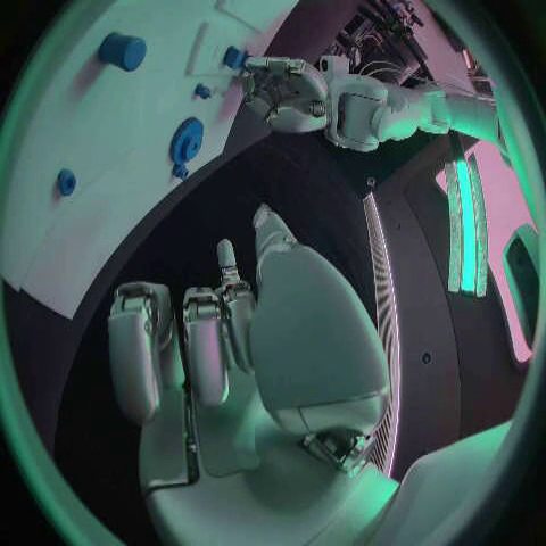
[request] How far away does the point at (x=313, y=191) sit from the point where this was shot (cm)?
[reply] Close to 136.8 cm.
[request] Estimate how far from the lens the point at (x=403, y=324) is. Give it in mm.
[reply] 1070 mm, roughly.
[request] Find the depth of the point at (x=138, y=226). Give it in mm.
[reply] Estimated at 201 mm.
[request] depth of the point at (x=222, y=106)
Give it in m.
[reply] 0.198 m.
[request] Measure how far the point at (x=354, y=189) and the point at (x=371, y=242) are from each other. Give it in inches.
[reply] Just about 36.2 in.
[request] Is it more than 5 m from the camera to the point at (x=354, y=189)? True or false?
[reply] False.
